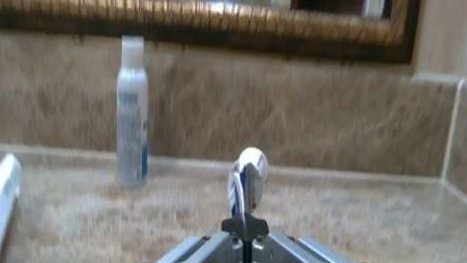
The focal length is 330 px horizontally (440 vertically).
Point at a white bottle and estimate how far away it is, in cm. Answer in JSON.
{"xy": [132, 113], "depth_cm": 41.0}
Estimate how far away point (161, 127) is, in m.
0.50
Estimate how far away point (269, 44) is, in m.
0.48
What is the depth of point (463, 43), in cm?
49.9
